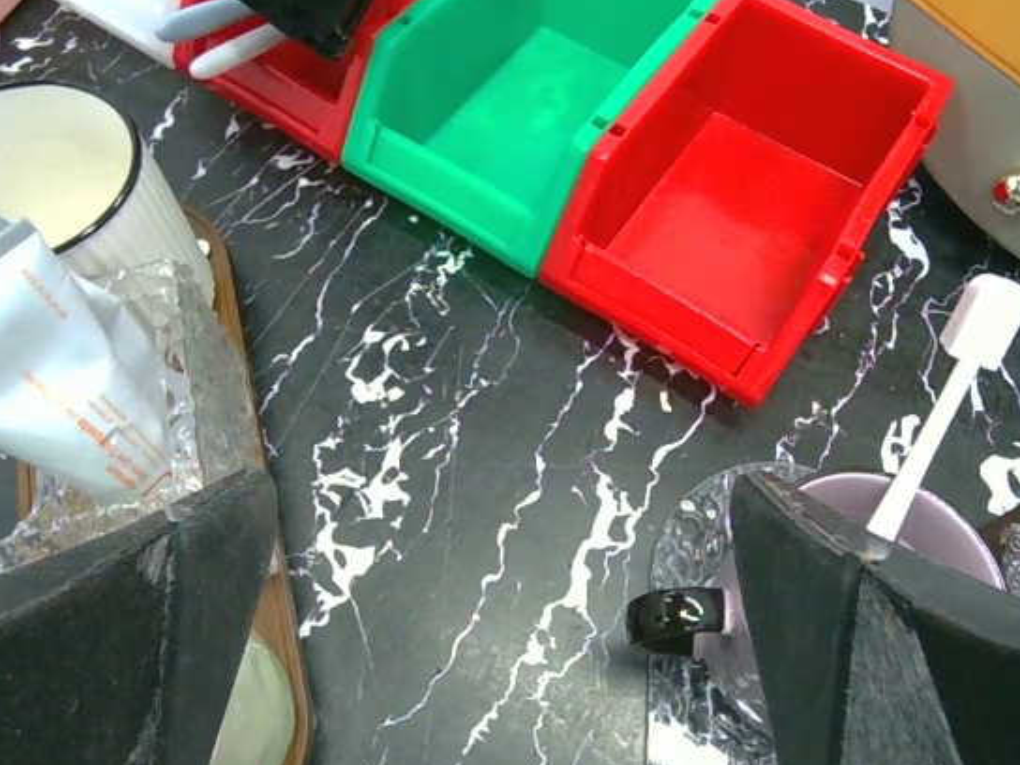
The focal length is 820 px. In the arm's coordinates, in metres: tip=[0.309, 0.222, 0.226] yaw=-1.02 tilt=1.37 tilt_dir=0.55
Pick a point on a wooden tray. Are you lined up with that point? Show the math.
Wooden tray: pixel (278, 614)
Going straight down, the gripper lands at: (517, 678)
Offset right in the image ≈ -0.093 m
Offset up in the image ≈ 0.021 m
Image right, in the arm's axes = (cos(yaw), sin(yaw)) = (cos(-1.02), sin(-1.02)) = (0.523, -0.852)
Image up, in the arm's axes = (-sin(yaw), cos(yaw)) = (0.852, 0.523)
Move = offset right × image right + offset up × image up = -0.093 × (0.523, -0.852) + 0.021 × (0.852, 0.523) = (-0.031, 0.090) m
New position = tip + move = (0.309, 0.222) + (-0.031, 0.090) = (0.278, 0.312) m
Length of the move = √((-0.031)² + 0.090²) = 0.095 m
Lined up (within 0.02 m)? 0.095 ≥ 0.02, so no
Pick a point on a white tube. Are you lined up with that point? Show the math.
White tube: pixel (12, 351)
Going straight down, the gripper lands at: (517, 678)
Offset right in the image ≈ -0.123 m
Offset up in the image ≈ 0.050 m
Image right, in the arm's axes = (cos(yaw), sin(yaw)) = (cos(-1.02), sin(-1.02)) = (0.523, -0.852)
Image up, in the arm's axes = (-sin(yaw), cos(yaw)) = (0.852, 0.523)
Move = offset right × image right + offset up × image up = -0.123 × (0.523, -0.852) + 0.050 × (0.852, 0.523) = (-0.022, 0.131) m
New position = tip + move = (0.309, 0.222) + (-0.022, 0.131) = (0.287, 0.353) m
Length of the move = √((-0.022)² + 0.131²) = 0.133 m
Lined up (within 0.02 m)? 0.133 ≥ 0.02, so no
